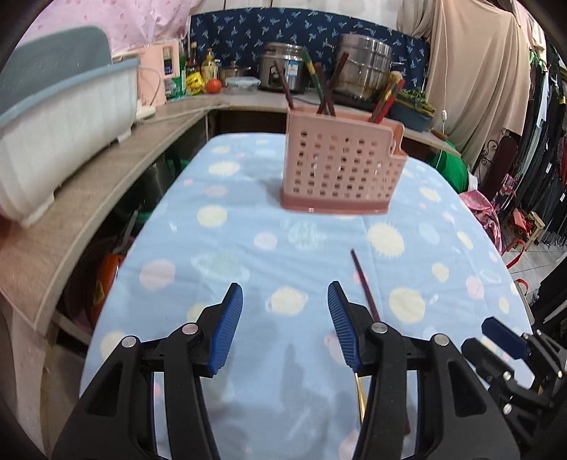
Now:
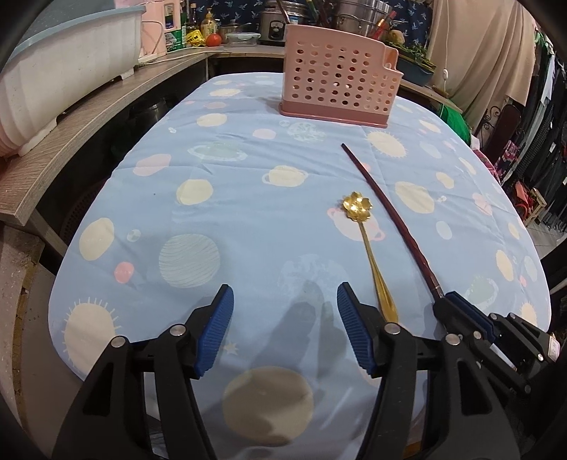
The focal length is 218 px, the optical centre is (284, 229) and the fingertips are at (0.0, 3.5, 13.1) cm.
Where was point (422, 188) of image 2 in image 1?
[415, 291]
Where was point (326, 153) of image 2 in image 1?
[326, 265]
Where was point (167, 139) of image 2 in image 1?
[169, 238]
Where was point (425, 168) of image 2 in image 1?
[422, 261]
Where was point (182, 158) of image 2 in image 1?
[186, 271]
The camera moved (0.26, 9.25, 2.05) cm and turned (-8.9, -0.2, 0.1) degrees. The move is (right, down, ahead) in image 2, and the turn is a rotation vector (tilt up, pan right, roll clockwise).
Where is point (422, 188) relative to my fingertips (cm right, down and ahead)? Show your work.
In image 1: (415, 291)
Lens distortion: too large to triangulate
Depth by eye ≈ 22.3 cm
Right of the camera ≈ 16.8 cm
Down from the camera ≈ -5.0 cm
Offset = (right, down, depth) - fingertips = (16.8, -5.0, 22.3) - (0.0, 3.5, 13.1) = (16.8, -8.5, 9.2) cm
Is that point where the fingertips would close? no
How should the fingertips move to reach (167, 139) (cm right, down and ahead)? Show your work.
In image 1: (169, 238)
Lens distortion: too large to triangulate
Depth by eye ≈ 24.2 cm
Right of the camera ≈ -15.5 cm
Down from the camera ≈ -12.0 cm
Offset = (right, down, depth) - fingertips = (-15.5, -12.0, 24.2) - (0.0, 3.5, 13.1) = (-15.5, -15.5, 11.1) cm
Is that point where the fingertips would close? no
